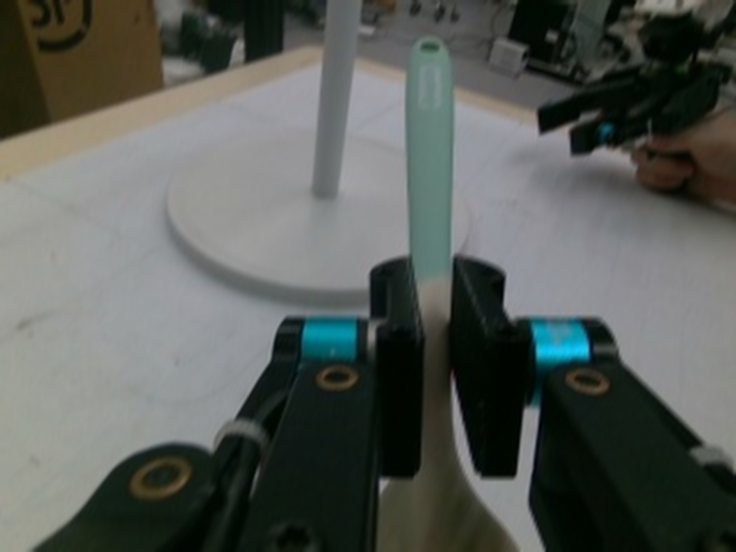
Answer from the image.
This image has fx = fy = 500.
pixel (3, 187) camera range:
329 mm
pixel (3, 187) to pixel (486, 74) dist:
3013 mm
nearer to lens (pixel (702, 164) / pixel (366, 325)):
pixel (366, 325)
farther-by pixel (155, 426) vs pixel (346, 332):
129 mm
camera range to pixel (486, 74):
2951 mm
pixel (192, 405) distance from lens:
221 mm
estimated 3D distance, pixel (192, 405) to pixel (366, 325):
164 mm
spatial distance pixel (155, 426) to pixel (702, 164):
453 mm
